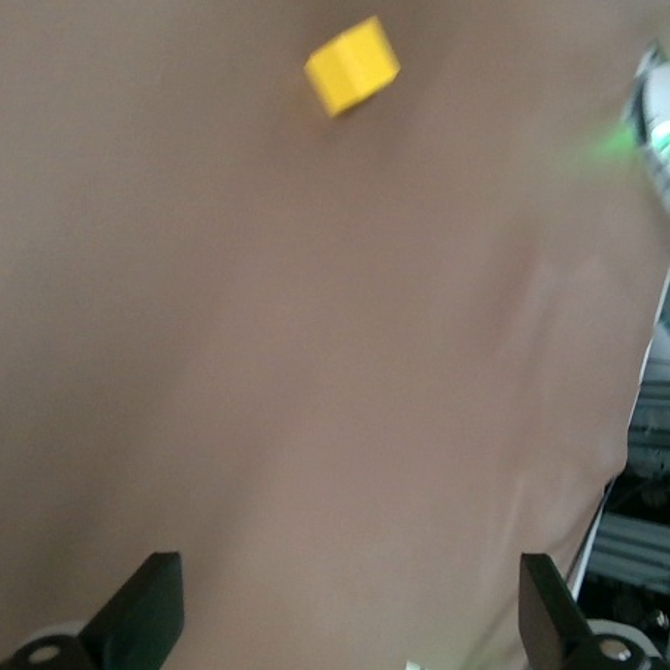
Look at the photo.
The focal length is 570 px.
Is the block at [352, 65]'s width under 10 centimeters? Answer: yes
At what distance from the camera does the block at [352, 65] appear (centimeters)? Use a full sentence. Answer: The camera sees the block at [352, 65] at a depth of 49.3 centimeters.
